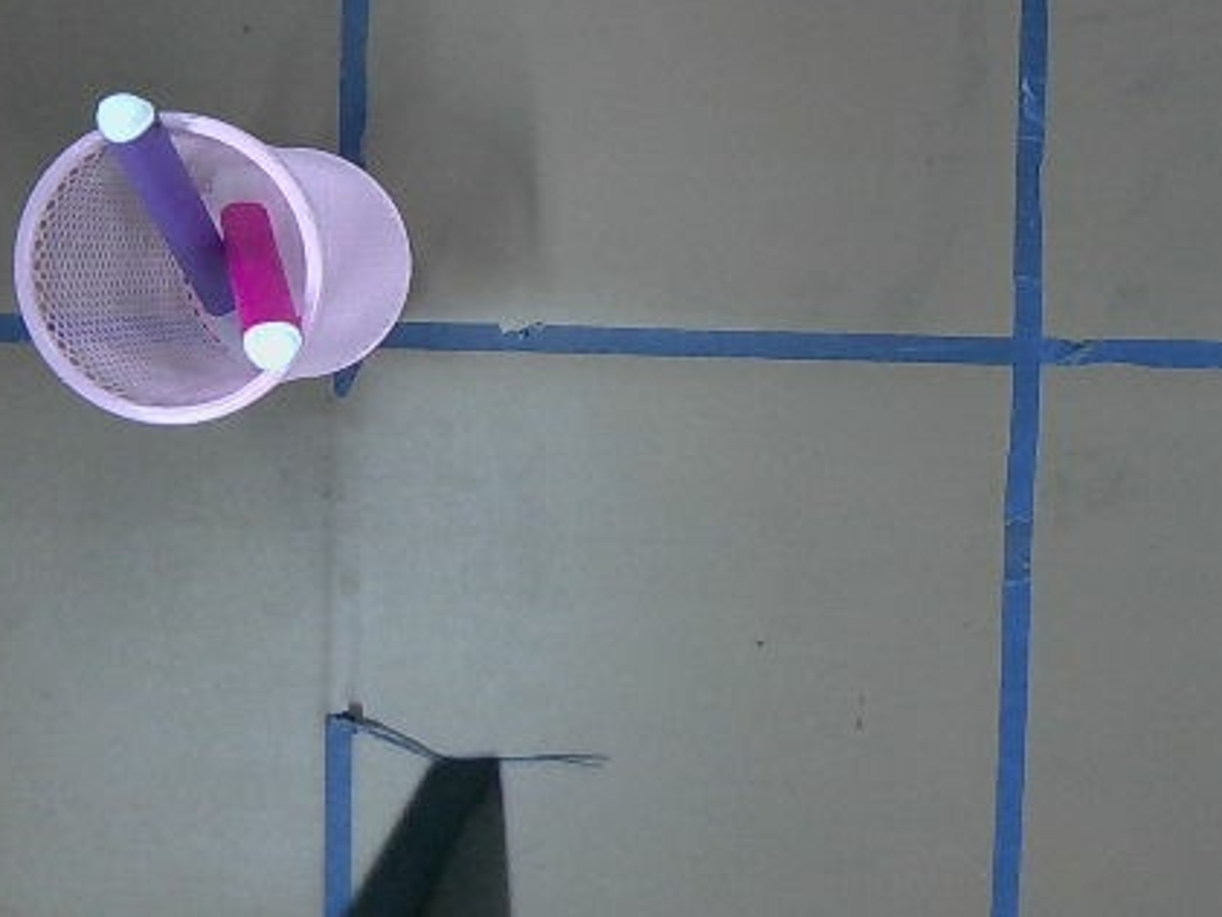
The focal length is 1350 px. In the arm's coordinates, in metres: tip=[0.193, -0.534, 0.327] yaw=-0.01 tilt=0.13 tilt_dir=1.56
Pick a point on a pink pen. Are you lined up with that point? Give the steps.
Pink pen: at (262, 294)
Where the gripper would land: (844, 472)
Offset right in the picture ≈ -0.168 m
Offset up in the picture ≈ 0.065 m
Picture right, in the arm's axes = (cos(yaw), sin(yaw)) = (cos(-0.01), sin(-0.01)) = (1.000, -0.010)
Picture up, in the arm's axes = (-sin(yaw), cos(yaw)) = (0.010, 1.000)
Move = offset right × picture right + offset up × picture up = -0.168 × (1.000, -0.010) + 0.065 × (0.010, 1.000) = (-0.167, 0.067) m
New position = tip + move = (0.193, -0.534) + (-0.167, 0.067) = (0.026, -0.467) m
Distance to move = √((-0.167)² + 0.067²) = 0.180 m
Lined up (within 0.02 m)? 0.180 ≥ 0.02, so no
